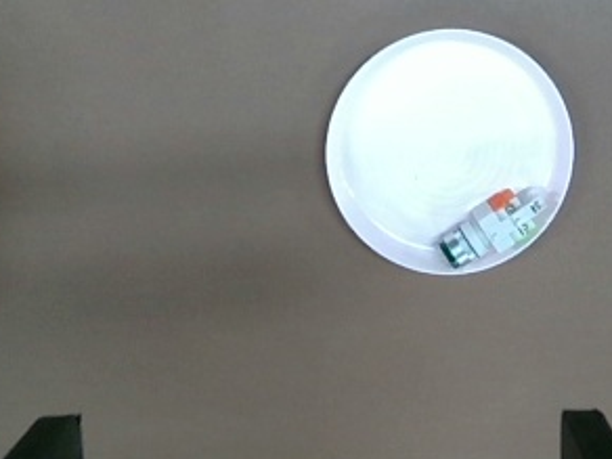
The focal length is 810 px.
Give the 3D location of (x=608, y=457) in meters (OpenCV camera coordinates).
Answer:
(0.048, 0.036, 0.129)

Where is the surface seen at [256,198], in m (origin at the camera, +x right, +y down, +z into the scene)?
(-0.037, -0.025, 0.629)

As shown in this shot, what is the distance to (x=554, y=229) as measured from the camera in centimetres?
61.7

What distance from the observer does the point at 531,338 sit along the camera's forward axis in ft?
2.095

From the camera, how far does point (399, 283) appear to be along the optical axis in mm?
636

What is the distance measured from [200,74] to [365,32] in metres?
0.128

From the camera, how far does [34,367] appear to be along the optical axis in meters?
0.672

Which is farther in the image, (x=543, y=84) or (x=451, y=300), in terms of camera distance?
(x=451, y=300)

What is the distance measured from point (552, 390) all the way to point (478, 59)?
26.9 cm

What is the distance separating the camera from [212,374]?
26.13 inches

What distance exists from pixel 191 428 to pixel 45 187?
22.2 centimetres

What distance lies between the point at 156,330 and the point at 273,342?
3.62 inches

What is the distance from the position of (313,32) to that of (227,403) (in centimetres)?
29.9

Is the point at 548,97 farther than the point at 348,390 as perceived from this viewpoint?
No

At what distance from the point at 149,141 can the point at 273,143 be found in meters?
0.094

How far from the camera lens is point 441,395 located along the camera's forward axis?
65.4cm

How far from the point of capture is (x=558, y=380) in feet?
2.116

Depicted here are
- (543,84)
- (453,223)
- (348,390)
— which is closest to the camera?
(543,84)

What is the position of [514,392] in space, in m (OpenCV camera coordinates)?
(0.166, 0.129, 0.650)

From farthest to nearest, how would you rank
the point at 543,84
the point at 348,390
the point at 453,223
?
the point at 348,390
the point at 453,223
the point at 543,84

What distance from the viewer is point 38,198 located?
640mm

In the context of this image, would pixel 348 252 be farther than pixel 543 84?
Yes

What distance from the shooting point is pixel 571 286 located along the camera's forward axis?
0.626 metres
